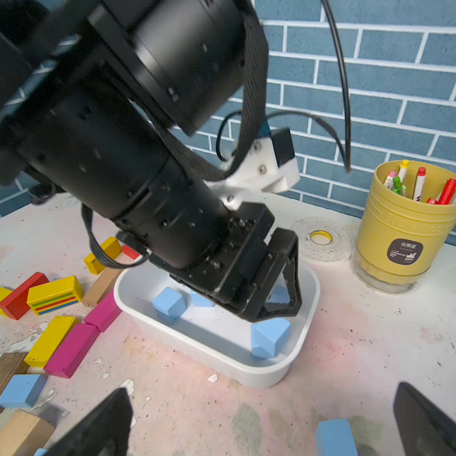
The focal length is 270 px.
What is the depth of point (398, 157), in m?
0.485
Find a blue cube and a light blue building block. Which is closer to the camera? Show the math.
Blue cube: pixel (334, 440), depth: about 25.1 cm
Light blue building block: pixel (22, 390), depth: about 29.4 cm
Depths: 25.1 < 29.4
Answer: blue cube
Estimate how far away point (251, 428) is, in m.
0.284
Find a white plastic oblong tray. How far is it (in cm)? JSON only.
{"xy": [209, 332], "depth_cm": 36.3}
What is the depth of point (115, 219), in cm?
15.0
